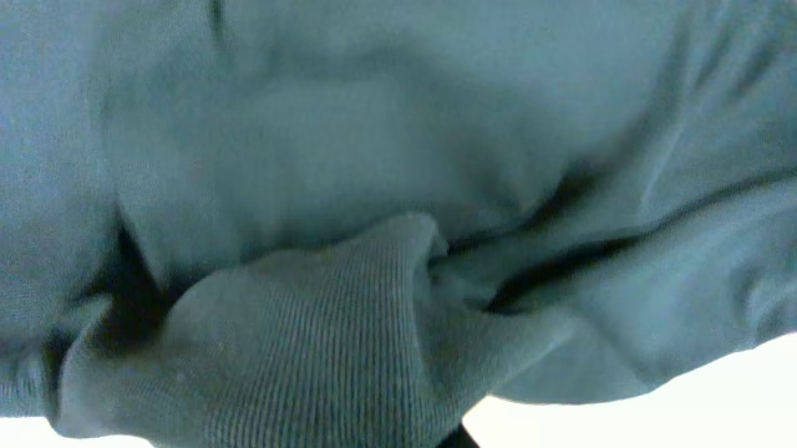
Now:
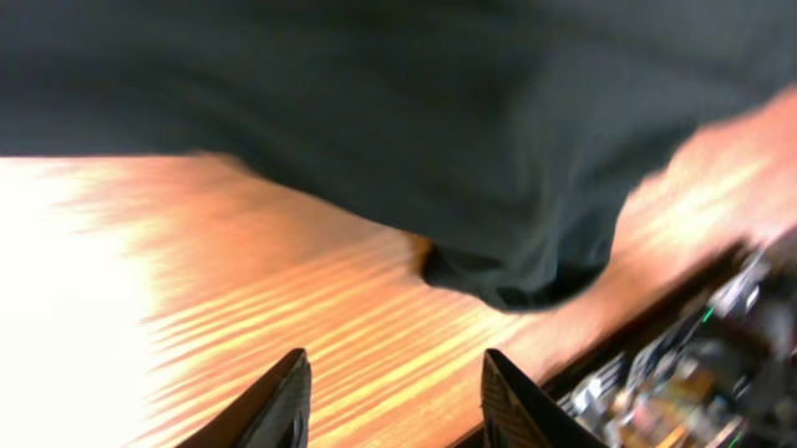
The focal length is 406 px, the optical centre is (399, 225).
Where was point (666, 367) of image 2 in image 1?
out of view
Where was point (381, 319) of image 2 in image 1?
out of view
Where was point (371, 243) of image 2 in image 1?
out of view
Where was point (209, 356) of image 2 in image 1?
out of view
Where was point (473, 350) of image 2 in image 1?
out of view
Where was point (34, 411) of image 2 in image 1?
out of view
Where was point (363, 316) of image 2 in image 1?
out of view
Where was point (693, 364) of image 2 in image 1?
out of view
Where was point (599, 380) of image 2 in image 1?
out of view
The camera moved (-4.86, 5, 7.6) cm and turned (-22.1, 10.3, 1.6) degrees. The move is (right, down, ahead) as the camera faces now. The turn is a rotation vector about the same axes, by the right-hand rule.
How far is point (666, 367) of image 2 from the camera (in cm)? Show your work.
Match in image 1: out of view, so can't triangulate
Depth by eye ≈ 40.2 cm
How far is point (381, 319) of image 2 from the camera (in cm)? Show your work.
Match in image 1: out of view, so can't triangulate
Depth by eye ≈ 20.7 cm
